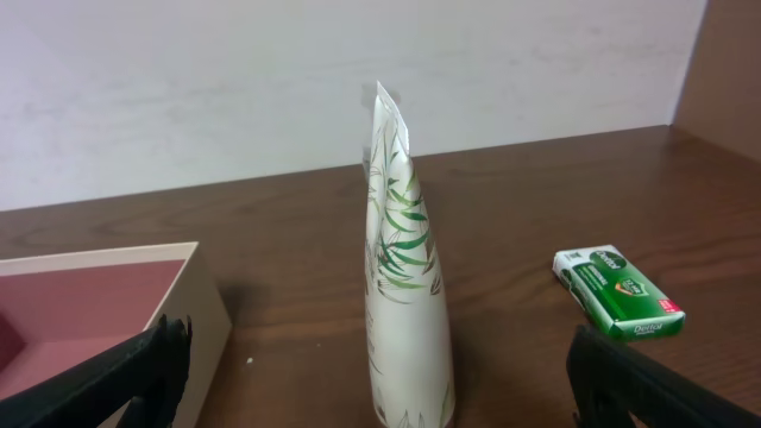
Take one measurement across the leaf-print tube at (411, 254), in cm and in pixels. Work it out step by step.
Physical size ≈ 3.2 cm
Edges: (367, 258), (437, 253)
Apparent size = √((437 - 367)² + (258 - 253)²) = 70 px
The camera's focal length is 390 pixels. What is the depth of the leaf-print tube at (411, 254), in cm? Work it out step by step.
Distance from the camera = focal length × physical size / apparent size = 390 × 3.2 / 70 = 17.8 cm
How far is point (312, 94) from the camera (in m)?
0.543
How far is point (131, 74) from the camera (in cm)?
50.9
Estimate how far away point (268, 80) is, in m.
0.528
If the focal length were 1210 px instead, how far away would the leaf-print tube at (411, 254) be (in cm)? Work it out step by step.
Distance from the camera = focal length × physical size / apparent size = 1210 × 3.2 / 70 = 55.3 cm
